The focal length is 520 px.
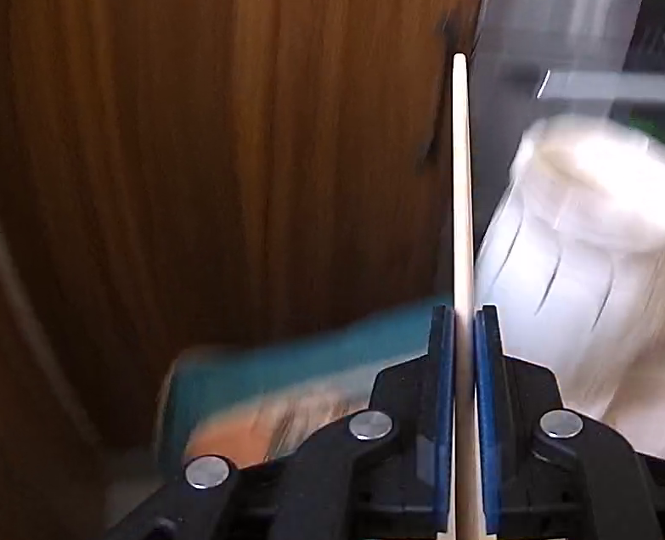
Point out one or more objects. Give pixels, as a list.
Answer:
- single wooden chopstick (463,185)

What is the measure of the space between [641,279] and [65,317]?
0.532 m

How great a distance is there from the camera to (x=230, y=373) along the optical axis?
30.8 centimetres

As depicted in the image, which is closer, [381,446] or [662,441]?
[381,446]

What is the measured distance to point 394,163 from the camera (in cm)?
50.0

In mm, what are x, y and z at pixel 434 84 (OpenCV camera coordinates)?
(90, -171, 454)

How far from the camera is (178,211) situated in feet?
1.554

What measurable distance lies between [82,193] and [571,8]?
498 millimetres

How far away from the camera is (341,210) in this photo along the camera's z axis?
520mm

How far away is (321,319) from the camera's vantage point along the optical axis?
2.000 feet

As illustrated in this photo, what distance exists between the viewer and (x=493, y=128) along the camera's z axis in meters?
0.502

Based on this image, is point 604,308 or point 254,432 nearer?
point 604,308

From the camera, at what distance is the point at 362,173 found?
49.7cm

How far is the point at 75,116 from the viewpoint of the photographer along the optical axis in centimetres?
39.2

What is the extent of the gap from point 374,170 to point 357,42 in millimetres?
131

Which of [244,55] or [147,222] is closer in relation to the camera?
[244,55]

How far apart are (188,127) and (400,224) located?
24.4 centimetres

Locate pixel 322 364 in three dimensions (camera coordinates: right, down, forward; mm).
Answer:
(-7, 56, 308)
